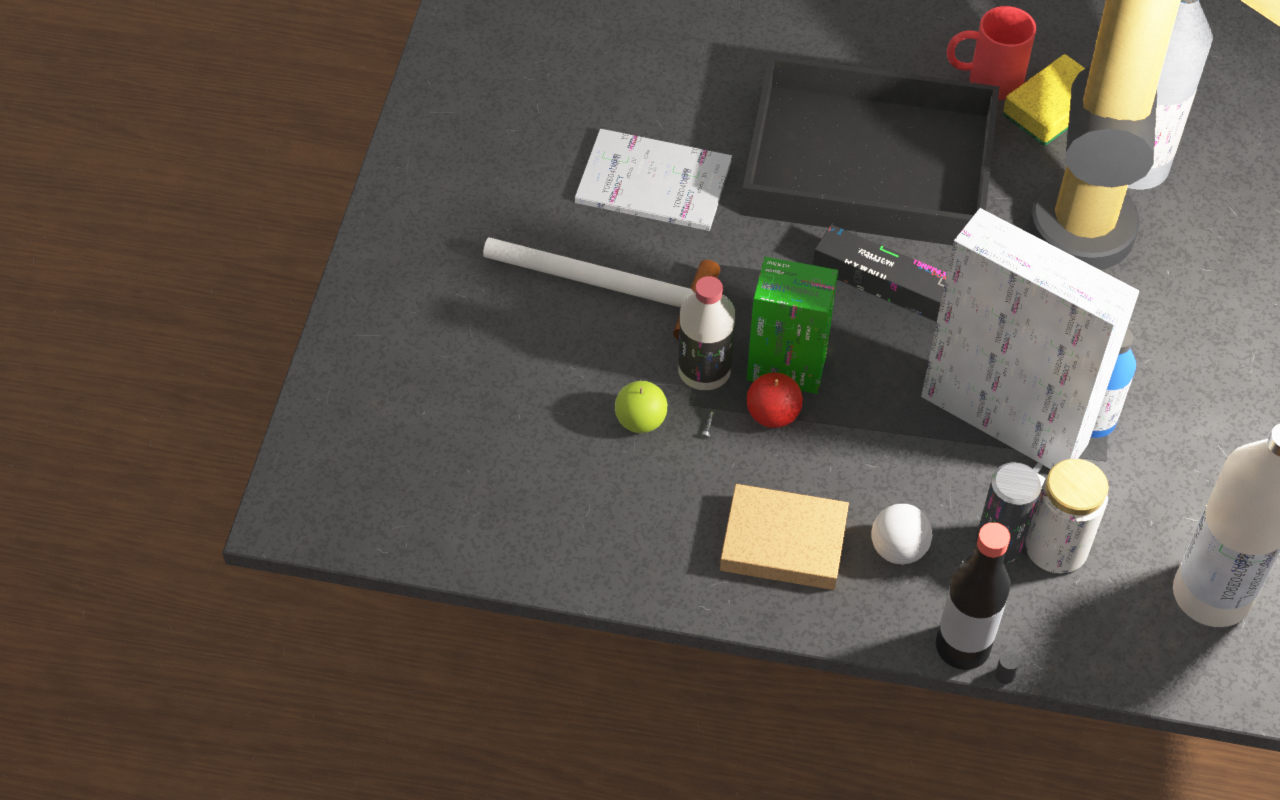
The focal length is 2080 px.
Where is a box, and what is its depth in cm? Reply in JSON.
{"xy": [784, 536], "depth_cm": 230.3}
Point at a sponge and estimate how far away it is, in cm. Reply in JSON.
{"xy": [1044, 101], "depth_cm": 266.5}
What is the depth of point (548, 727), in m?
2.958
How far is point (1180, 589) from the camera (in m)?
2.273
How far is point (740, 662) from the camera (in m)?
3.019
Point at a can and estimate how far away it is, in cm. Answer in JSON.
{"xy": [1012, 504], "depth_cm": 221.0}
